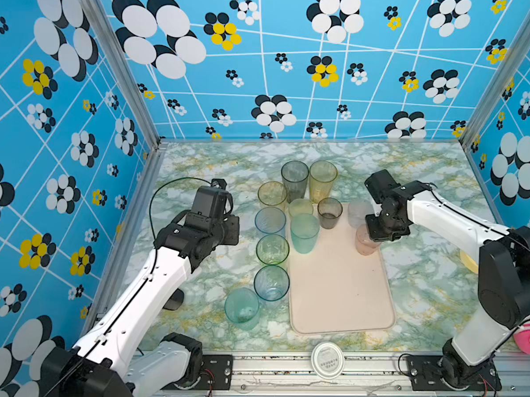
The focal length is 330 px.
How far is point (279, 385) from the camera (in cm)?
74.1
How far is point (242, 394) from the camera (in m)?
0.73
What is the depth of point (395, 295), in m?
0.87
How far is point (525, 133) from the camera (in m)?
0.97
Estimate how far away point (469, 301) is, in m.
0.86
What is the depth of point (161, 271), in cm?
50.2
